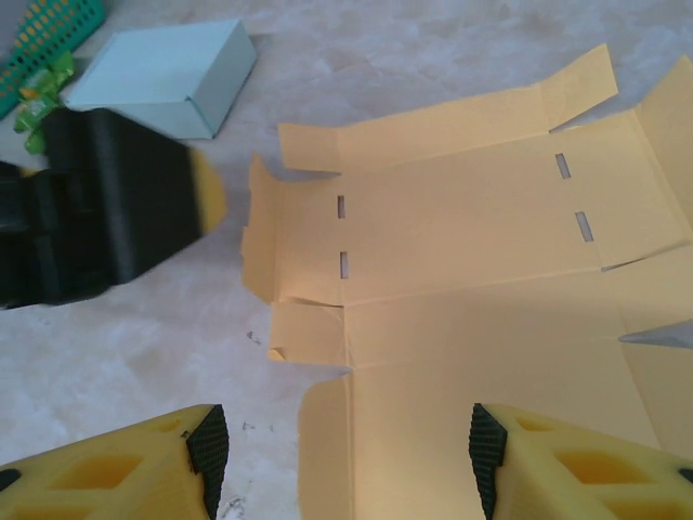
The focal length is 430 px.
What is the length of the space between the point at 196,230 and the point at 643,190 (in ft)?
0.81

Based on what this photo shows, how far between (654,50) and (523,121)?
103 mm

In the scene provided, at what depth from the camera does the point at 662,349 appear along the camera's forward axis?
206mm

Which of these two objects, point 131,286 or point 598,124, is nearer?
point 598,124

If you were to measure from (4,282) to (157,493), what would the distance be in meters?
0.11

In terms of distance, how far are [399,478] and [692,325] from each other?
16.3cm

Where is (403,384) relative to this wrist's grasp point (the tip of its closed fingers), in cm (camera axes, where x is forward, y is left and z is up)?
(13.9, -3.0, -3.0)

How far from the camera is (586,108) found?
0.26m

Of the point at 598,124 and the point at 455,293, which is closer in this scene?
the point at 455,293

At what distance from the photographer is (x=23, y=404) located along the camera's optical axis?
0.965 feet

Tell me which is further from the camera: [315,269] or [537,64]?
[537,64]

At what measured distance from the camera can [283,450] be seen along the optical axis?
23.3 centimetres

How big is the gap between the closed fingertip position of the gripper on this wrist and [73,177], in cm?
11.9

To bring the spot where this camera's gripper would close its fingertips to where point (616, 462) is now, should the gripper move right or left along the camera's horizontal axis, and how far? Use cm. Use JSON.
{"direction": "right", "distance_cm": 4.2}

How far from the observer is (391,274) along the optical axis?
266 millimetres

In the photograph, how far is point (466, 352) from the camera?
0.23 meters

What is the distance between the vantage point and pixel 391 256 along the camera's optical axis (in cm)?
27.2

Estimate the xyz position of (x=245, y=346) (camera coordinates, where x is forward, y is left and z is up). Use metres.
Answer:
(0.270, 0.064, -0.052)

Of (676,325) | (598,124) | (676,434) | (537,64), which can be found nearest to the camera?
(676,434)

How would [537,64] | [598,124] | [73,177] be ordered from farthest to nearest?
1. [537,64]
2. [598,124]
3. [73,177]

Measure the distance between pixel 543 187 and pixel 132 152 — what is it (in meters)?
0.23

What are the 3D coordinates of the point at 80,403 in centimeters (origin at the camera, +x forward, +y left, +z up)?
(28.2, 17.8, -9.3)

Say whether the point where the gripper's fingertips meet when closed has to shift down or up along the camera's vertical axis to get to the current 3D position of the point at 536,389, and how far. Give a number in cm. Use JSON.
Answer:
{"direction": "down", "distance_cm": 2.7}

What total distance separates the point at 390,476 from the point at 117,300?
23.4 cm

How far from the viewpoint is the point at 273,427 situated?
9.44 inches

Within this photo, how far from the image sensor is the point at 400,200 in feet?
0.95

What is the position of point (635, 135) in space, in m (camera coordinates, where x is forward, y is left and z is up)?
(0.264, -0.181, 0.081)
